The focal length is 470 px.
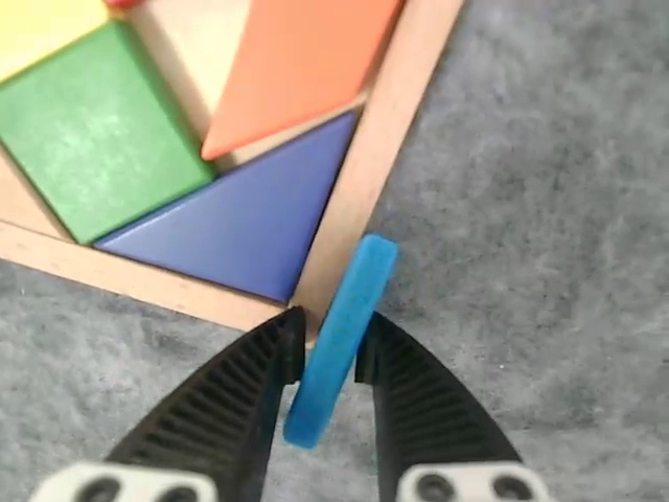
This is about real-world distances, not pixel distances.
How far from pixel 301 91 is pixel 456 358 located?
0.079 metres

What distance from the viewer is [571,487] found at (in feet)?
0.473

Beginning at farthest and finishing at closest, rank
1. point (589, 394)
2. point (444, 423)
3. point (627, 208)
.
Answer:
point (589, 394), point (627, 208), point (444, 423)

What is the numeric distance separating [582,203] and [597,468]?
84mm

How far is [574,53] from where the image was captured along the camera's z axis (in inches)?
3.85

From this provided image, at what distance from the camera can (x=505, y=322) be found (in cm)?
12.3

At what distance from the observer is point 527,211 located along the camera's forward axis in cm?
11.1

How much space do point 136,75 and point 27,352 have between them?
0.270 feet

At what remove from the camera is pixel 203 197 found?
107 mm

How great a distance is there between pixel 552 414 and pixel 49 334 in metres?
0.139

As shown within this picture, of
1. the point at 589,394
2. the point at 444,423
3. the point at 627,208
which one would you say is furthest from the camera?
the point at 589,394

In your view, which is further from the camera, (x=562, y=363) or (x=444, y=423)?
(x=562, y=363)

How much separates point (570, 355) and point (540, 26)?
0.267ft

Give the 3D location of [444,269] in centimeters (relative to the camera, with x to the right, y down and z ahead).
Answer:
(2.5, 0.4, 11.7)

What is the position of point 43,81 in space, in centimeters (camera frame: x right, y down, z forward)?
(-6.1, -3.5, 9.5)

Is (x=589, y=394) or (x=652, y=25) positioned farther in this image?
(x=589, y=394)

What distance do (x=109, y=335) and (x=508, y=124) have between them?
0.112 meters

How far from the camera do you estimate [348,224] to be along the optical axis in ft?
0.363

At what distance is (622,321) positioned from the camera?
121 mm

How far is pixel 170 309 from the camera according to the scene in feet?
0.397

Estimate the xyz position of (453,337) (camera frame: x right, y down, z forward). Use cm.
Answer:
(2.9, 2.3, 12.5)

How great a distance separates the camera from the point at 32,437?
0.138 meters
